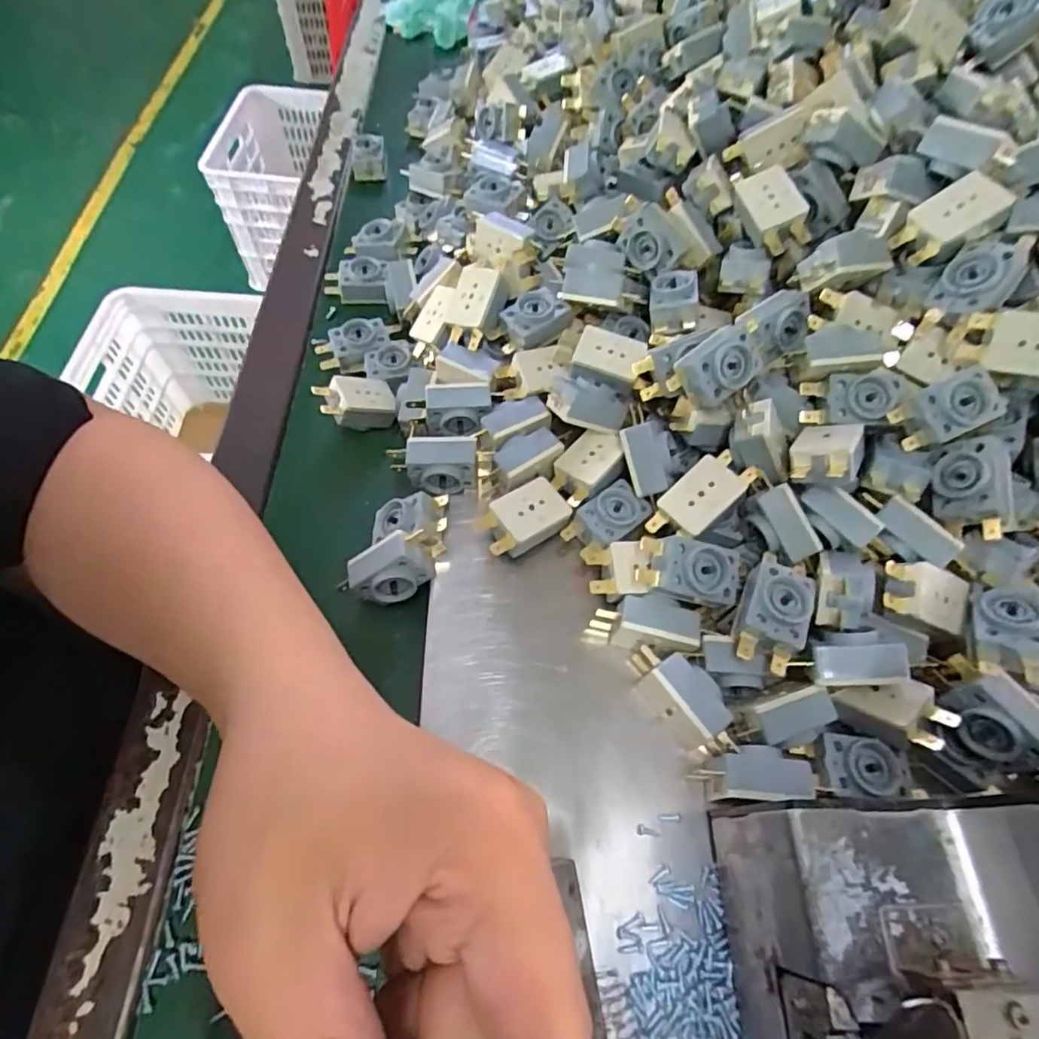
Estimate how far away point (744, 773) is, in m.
0.237
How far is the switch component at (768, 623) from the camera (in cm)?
26.0
